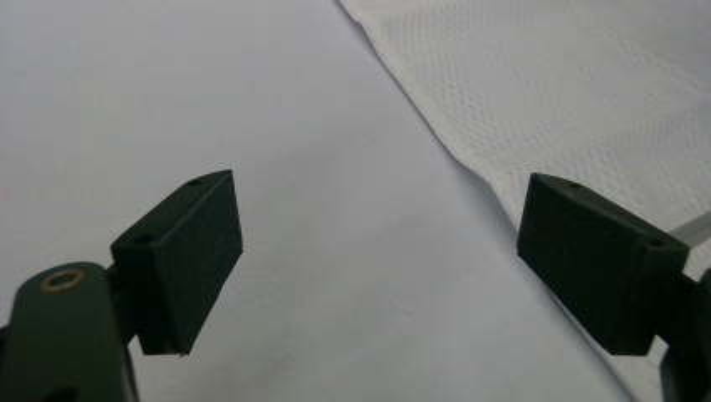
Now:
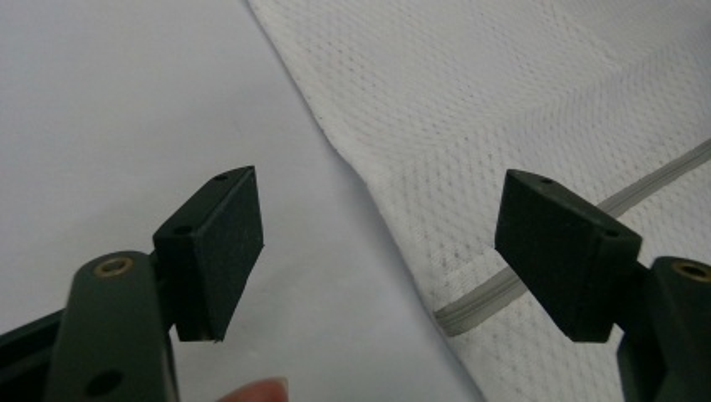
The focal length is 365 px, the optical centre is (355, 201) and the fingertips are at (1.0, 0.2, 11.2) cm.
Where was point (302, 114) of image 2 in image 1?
[426, 134]
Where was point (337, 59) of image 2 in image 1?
[450, 93]
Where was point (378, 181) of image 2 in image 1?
[500, 184]
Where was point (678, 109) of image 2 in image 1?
out of view
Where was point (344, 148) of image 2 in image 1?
[466, 159]
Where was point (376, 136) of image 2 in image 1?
[490, 151]
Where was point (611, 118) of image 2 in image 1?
[705, 139]
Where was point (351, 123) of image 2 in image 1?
[467, 141]
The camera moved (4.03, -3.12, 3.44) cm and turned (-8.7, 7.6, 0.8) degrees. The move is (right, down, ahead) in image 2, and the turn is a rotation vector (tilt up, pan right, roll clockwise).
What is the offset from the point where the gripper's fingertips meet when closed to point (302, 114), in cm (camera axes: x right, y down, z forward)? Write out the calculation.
Same point in image 1: (426, 134)
Lens distortion: small
Without the rotation = (426, 134) rotated by (8.7, -7.6, -0.8) degrees = (377, 76)
Parallax in x = 377 - 302 = 75 px
Pixels from centre = 377 - 355 = 22 px
Depth = (focal length * move right - pixels from centre * move ahead) / parallax = (365 * 4.03 - 22 * 3.44) / 75 = (1470.95 - 75.68) / 75 = 1395.27 / 75 = 18.6 cm
Right of the camera = (x - centre x) * depth / focal length = (302 - 355) * 18.6 / 365 = -2.7 cm
Down from the camera = (y - centre y) * depth / focal length = (114 - 201) * 18.6 / 365 = -4.4 cm
From the fingertips = (right, down, depth) - fingertips = (-2.7, -4.4, 18.6) - (1.0, 0.2, 11.2) = (-3.7, -4.6, 7.4) cm
Between the fingers? no
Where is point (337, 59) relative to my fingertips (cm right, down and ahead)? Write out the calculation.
Same point in image 1: (450, 93)
Lens distortion: small
Without the rotation = (450, 93) rotated by (8.7, -7.6, -0.8) degrees = (402, 32)
Parallax in x = 402 - 337 = 65 px
Pixels from centre = 402 - 355 = 47 px
Depth = (focal length * move right - pixels from centre * move ahead) / parallax = (365 * 4.03 - 47 * 3.44) / 65 = (1470.95 - 161.68) / 65 = 1309.27 / 65 = 20.1 cm
Right of the camera = (x - centre x) * depth / focal length = (337 - 355) * 20.1 / 365 = -1.0 cm
Down from the camera = (y - centre y) * depth / focal length = (59 - 201) * 20.1 / 365 = -7.8 cm
From the fingertips = (right, down, depth) - fingertips = (-1.0, -7.8, 20.1) - (1.0, 0.2, 11.2) = (-2.0, -8.0, 8.9) cm
Between the fingers? no
